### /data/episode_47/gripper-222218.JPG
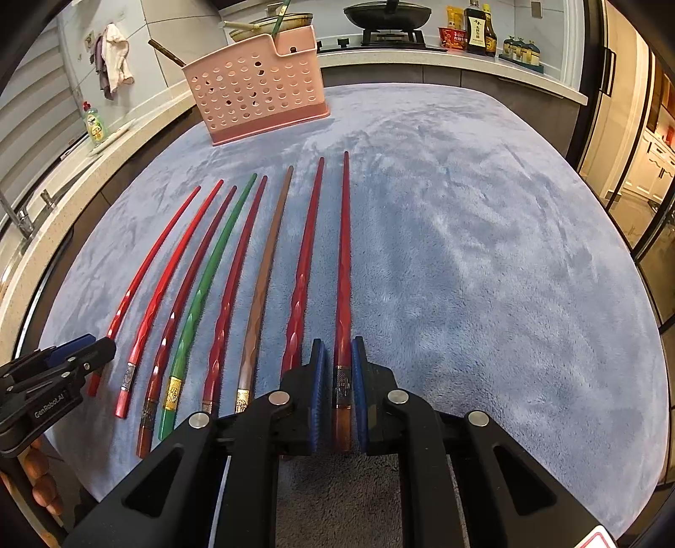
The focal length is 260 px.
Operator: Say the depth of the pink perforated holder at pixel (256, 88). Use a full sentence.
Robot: From the viewpoint of this photo, the pink perforated holder at pixel (256, 88) is 259 millimetres away.
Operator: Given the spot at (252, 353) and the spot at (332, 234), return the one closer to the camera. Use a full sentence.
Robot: The spot at (252, 353) and the spot at (332, 234) differ in depth, and the closer of them is the spot at (252, 353).
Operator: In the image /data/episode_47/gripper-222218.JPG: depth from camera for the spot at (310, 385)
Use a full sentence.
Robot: The image puts the spot at (310, 385) at a depth of 79 millimetres.
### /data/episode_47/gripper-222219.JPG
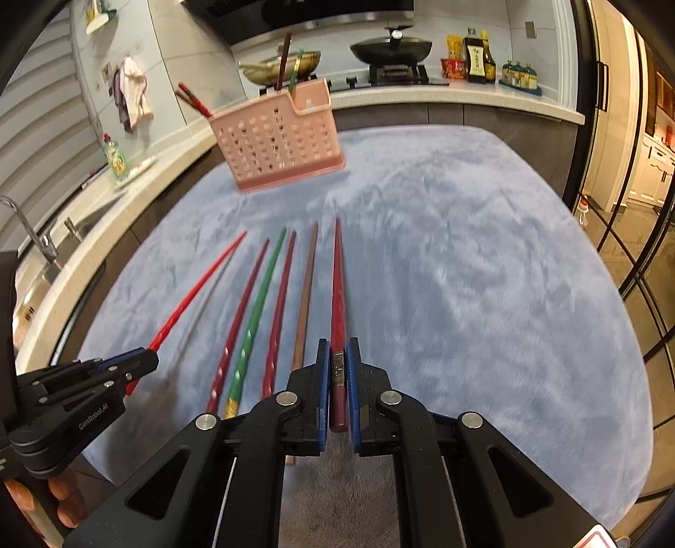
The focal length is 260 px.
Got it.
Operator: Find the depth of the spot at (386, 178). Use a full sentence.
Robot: As far as I can tell, the spot at (386, 178) is 330 millimetres from the camera.
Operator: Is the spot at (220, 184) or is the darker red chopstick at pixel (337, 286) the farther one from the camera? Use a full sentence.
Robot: When the spot at (220, 184) and the darker red chopstick at pixel (337, 286) are compared by camera distance, the farther is the spot at (220, 184).
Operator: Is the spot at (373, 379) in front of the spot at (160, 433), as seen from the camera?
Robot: Yes.
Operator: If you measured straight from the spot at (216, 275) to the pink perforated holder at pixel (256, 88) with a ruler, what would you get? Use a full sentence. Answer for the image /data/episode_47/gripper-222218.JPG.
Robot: Going straight from the spot at (216, 275) to the pink perforated holder at pixel (256, 88) covers 268 millimetres.
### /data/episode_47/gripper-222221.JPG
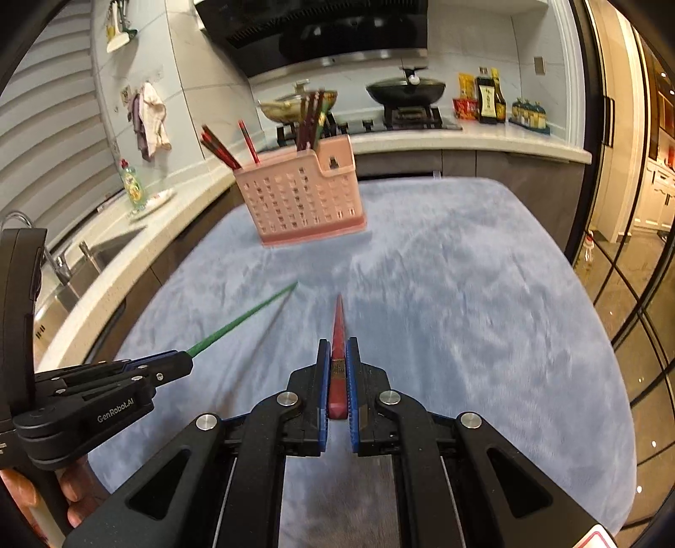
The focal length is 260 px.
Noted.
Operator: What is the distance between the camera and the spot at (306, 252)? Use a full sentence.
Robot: In this image, the depth of the spot at (306, 252) is roughly 399 millimetres.
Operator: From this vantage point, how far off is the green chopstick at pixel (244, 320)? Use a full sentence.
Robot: As far as I can tell, the green chopstick at pixel (244, 320) is 309 millimetres from the camera.
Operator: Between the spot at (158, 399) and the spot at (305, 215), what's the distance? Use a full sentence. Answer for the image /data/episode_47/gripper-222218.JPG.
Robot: In the real scene, the spot at (158, 399) and the spot at (305, 215) are separated by 159 millimetres, point to point.
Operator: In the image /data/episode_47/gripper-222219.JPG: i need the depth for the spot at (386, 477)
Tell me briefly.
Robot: The camera depth at the spot at (386, 477) is 117 millimetres.
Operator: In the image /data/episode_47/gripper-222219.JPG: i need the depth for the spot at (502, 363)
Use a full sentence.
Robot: From the lens, the spot at (502, 363) is about 145 millimetres away.
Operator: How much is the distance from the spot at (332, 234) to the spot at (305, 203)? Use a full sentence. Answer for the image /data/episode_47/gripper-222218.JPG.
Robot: Taking depth into account, the spot at (332, 234) and the spot at (305, 203) are 43 millimetres apart.
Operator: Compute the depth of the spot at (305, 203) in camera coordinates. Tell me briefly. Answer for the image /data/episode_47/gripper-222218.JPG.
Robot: The camera depth at the spot at (305, 203) is 193 millimetres.
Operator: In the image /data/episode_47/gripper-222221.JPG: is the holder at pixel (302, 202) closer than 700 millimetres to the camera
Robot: Yes.
